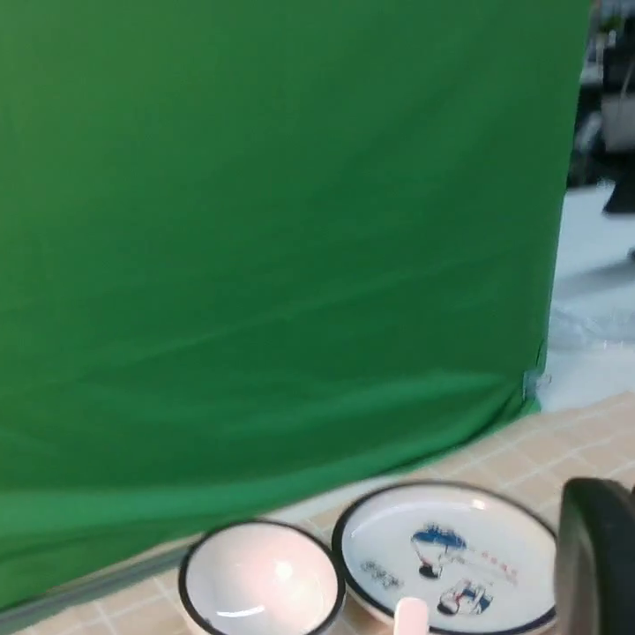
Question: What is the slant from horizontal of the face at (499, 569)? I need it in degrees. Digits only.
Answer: 1

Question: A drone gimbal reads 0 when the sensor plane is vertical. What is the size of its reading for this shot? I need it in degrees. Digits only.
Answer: 23

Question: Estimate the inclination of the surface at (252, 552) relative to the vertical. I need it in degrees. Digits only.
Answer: 35

